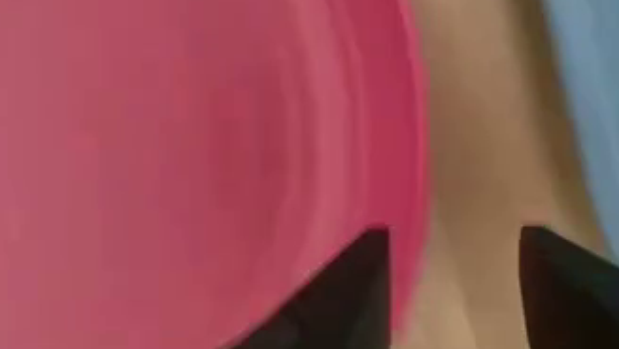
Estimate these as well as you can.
Please report the distance between the lens and the surface at (302, 334). (in centimeters)
6.9cm.
Please report the distance between the lens and the surface at (536, 68). (in centimeters)
16.2cm.
Please report the distance between the lens and the surface at (306, 16). (in centimeters)
16.4cm.
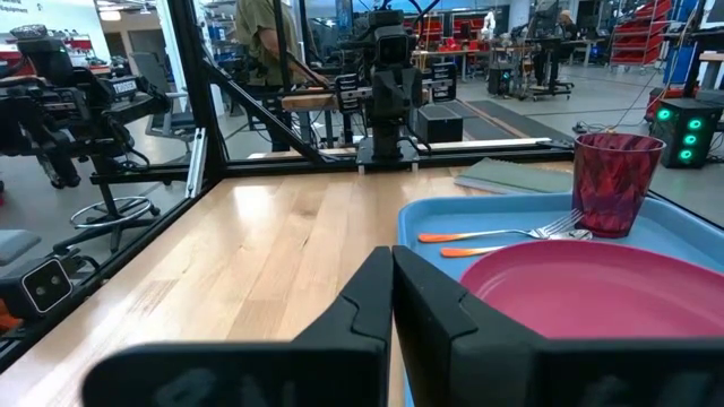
Please report the distance between the lens and the surface at (675, 83). (in centimeters)
349.2cm.
Please report the distance between the lens and the surface at (249, 74). (in centimeters)
203.7cm.
Please report the distance between the lens and the surface at (698, 258). (in centimeters)
39.9cm.
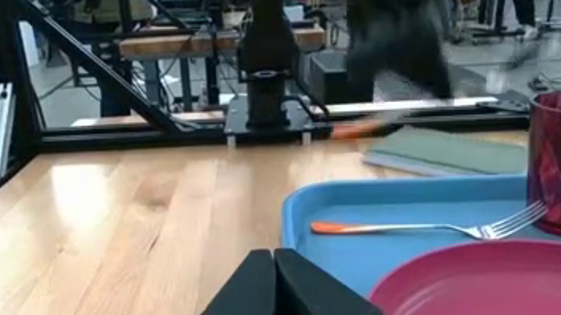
Please report the distance between the lens and the surface at (213, 213). (in centimeters)
52.9cm.
Please report the distance between the lens and the surface at (537, 260). (in centimeters)
38.6cm.
Please report the distance between the lens and the surface at (159, 46). (in centimeters)
171.7cm.
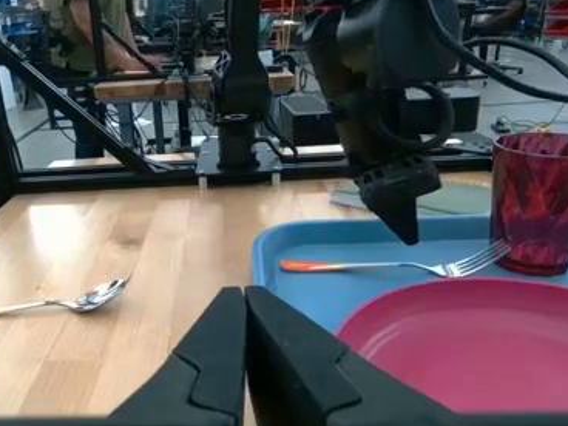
Please report the distance between the lens and the surface at (307, 258). (in centimeters)
51.6cm.
Please report the distance between the lens and the surface at (131, 408). (in centimeters)
5.6cm.
Please report the distance between the lens and the surface at (477, 335). (in centimeters)
38.2cm.
